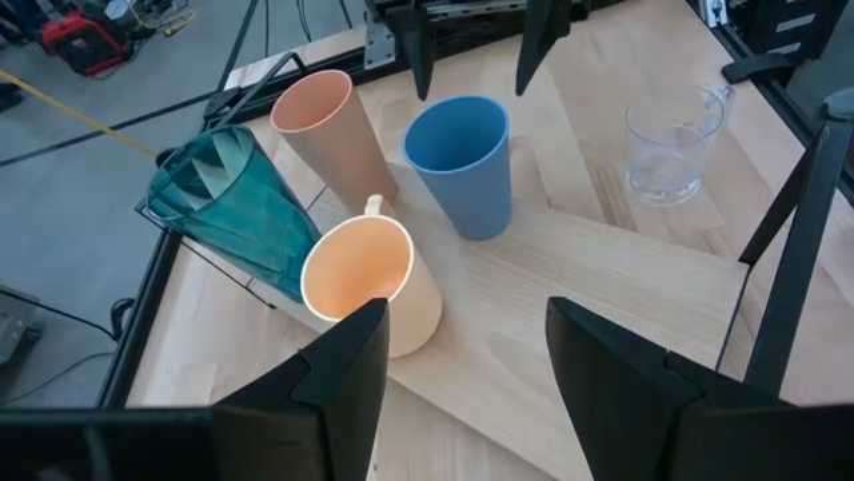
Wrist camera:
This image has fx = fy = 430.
- camera depth of the cream handled ceramic mug located at (x=366, y=265): 0.344 m.
- measured depth of the blue cup located at (x=458, y=134): 0.353 m.
- the blue cup located at (x=458, y=134) breadth: 0.070 m.
- the blue cup located at (x=458, y=134) estimated length: 0.112 m.
